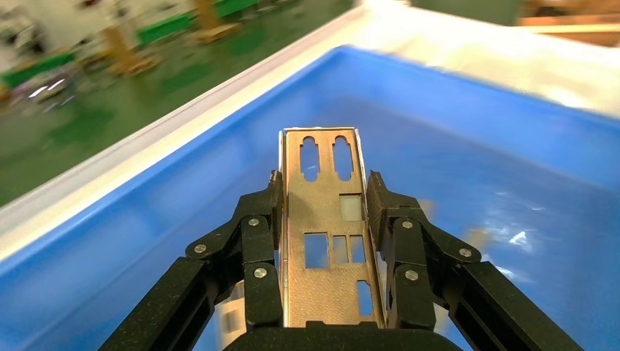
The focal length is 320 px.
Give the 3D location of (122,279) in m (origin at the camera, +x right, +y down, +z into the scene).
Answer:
(-0.168, 0.090, 0.282)

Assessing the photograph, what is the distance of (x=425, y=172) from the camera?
0.341 meters

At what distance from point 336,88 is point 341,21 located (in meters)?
0.265

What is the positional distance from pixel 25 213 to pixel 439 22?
67.4cm

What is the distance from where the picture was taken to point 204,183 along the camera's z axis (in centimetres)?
32.0

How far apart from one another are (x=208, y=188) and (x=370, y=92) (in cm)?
24.5

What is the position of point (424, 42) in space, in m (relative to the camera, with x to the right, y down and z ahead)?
(0.195, -0.234, 0.542)

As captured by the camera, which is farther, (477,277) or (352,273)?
(352,273)

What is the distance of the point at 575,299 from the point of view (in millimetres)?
230

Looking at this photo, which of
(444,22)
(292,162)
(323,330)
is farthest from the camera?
(444,22)

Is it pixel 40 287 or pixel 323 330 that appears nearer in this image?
pixel 323 330

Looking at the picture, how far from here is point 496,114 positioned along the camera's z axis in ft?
1.152

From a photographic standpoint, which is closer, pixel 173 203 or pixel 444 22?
pixel 173 203

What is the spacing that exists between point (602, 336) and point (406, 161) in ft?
0.686

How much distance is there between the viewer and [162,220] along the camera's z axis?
300 mm

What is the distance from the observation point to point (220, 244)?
11.3 cm

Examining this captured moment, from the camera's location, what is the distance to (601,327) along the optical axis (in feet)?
0.701

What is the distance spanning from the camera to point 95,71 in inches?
94.92

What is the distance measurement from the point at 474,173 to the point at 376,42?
1.058ft

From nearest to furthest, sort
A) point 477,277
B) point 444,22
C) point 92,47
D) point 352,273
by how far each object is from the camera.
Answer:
point 477,277 < point 352,273 < point 444,22 < point 92,47

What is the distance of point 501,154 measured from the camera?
0.353 meters

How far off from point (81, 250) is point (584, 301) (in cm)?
38.5

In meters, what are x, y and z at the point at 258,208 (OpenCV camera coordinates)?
(-0.022, 0.012, 0.133)
